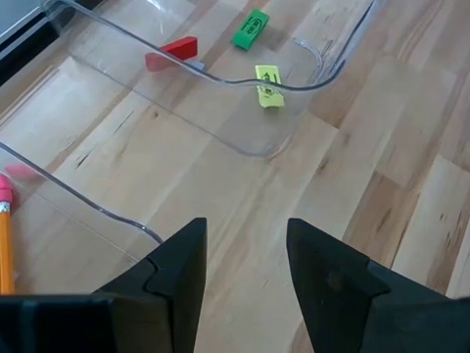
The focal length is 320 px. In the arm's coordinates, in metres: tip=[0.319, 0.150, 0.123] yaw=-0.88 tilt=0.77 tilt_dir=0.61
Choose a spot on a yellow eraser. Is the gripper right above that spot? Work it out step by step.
Yellow eraser: at (270, 97)
Spot straight below the gripper: (225, 281)
Gap right in the image: about 0.043 m
Gap up in the image: about 0.165 m
Image right, in the arm's axes = (cos(yaw), sin(yaw)) = (cos(-0.88), sin(-0.88)) = (0.637, -0.771)
Image up, in the arm's axes = (-sin(yaw), cos(yaw)) = (0.771, 0.637)
Move = gap right * image right + gap up * image up = 0.043 * (0.637, -0.771) + 0.165 * (0.771, 0.637) = (0.155, 0.072) m
New position = tip + move = (0.319, 0.150) + (0.155, 0.072) = (0.474, 0.222) m
Distance to move = sqrt(0.155^2 + 0.072^2) = 0.171 m
Lined up (within 0.02 m)? 0.171 >= 0.02, so no
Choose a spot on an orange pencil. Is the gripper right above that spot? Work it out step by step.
Orange pencil: at (2, 190)
Spot straight below the gripper: (225, 281)
Gap right in the image: about -0.168 m
Gap up in the image: about 0.062 m
Image right, in the arm's axes = (cos(yaw), sin(yaw)) = (cos(-0.88), sin(-0.88)) = (0.637, -0.771)
Image up, in the arm's axes = (-sin(yaw), cos(yaw)) = (0.771, 0.637)
Move = gap right * image right + gap up * image up = -0.168 * (0.637, -0.771) + 0.062 * (0.771, 0.637) = (-0.059, 0.169) m
New position = tip + move = (0.319, 0.150) + (-0.059, 0.169) = (0.260, 0.319) m
Distance to move = sqrt((-0.059)^2 + 0.169^2) = 0.179 m
Lined up (within 0.02 m)? 0.179 >= 0.02, so no
